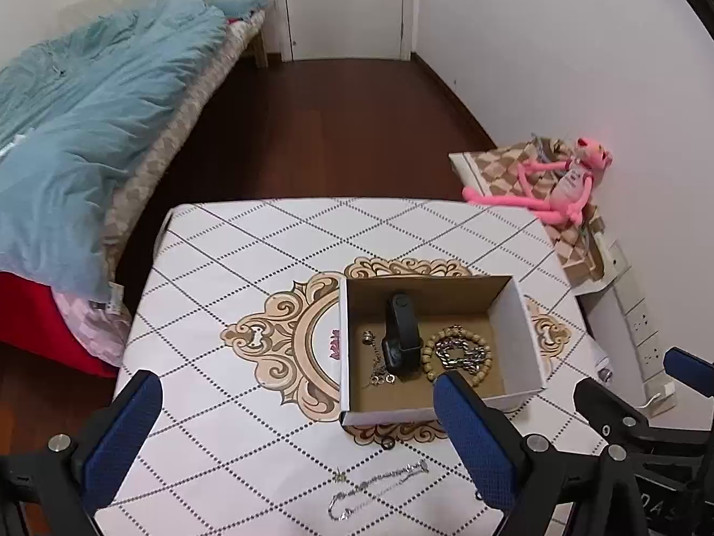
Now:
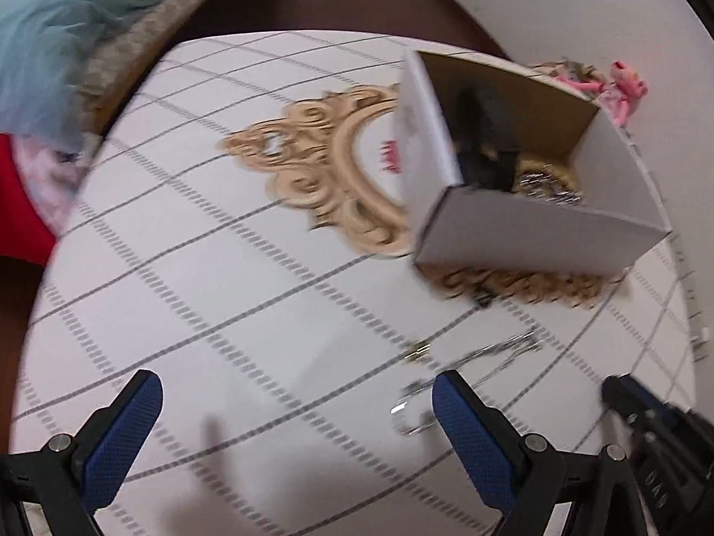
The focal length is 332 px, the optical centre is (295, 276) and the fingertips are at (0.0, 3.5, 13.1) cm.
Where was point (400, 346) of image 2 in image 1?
[332, 473]
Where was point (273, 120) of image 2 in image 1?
[256, 314]
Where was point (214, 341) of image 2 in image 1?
[225, 471]
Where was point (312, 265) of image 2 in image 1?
[280, 428]
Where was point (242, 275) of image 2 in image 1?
[241, 431]
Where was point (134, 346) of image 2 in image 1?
[178, 470]
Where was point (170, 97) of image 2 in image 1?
[180, 280]
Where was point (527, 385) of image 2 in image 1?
[417, 493]
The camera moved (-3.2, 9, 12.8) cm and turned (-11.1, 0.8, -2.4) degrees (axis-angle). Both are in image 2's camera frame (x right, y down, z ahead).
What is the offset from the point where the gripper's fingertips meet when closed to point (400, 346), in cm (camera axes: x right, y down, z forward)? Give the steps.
In image 1: (332, 473)
Lens distortion: large, but it mostly cancels out here
With the camera's turn undone = (332, 473) rotated by (11.1, -0.8, 2.4) degrees = (318, 395)
Parallax in x = 318 - 400 = -82 px
Pixels from centre = 318 - 295 = 23 px
Depth = (focal length · move right - pixels from centre · move ahead) / parallax = (332 · (-3.2) - 23 · 12.8) / (-82) = (-1062.4 - 294.4) / (-82) = -1356.8 / (-82) = 16.5 cm
Right of the camera ≈ 5.5 cm
Down from the camera ≈ 3.7 cm
Offset = (right, down, depth) - fingertips = (5.5, 3.7, 16.5) - (0.0, 3.5, 13.1) = (5.5, 0.2, 3.4) cm
Between the fingers? no
